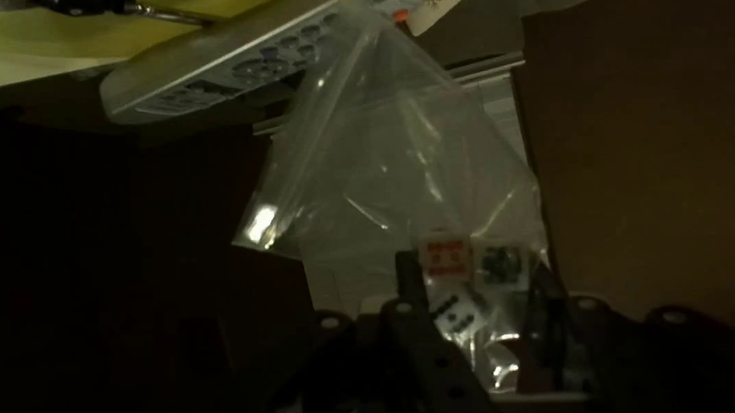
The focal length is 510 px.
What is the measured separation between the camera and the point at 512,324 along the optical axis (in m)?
0.149

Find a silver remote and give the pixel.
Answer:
(228, 68)

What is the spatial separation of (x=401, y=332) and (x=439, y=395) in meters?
0.027

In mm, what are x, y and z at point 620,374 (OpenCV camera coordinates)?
(46, 31, 91)

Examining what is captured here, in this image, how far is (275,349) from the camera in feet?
0.359

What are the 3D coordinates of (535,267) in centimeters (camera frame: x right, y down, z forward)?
(4.9, 1.8, 14.7)

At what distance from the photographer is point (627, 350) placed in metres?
0.100

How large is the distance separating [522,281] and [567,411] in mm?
58

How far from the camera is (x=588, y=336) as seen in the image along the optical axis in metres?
0.105

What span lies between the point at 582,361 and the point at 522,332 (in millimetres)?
46

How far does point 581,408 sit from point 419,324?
0.038m

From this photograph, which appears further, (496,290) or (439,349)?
(496,290)

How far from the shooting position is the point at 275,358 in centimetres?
10.5

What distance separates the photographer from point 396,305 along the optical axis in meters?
0.128

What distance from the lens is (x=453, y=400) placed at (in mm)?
85

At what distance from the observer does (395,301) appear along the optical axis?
0.130m
